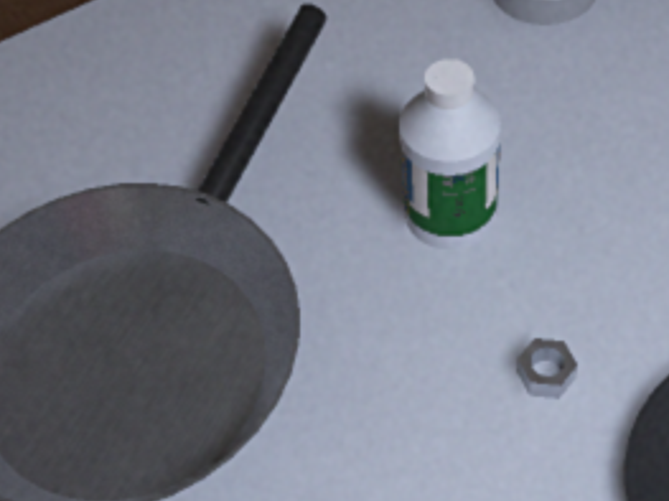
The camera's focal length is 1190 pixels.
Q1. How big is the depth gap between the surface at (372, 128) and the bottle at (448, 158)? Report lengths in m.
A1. 0.147

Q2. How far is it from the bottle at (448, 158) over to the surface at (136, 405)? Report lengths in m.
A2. 0.252

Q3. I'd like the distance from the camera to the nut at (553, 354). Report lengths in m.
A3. 0.748

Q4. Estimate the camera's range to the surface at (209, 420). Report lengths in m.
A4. 0.749

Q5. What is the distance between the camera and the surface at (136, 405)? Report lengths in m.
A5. 0.760

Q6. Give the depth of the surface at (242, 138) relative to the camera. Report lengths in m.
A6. 0.817

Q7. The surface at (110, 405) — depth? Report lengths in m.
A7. 0.761

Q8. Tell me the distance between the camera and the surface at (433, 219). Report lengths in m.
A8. 0.790

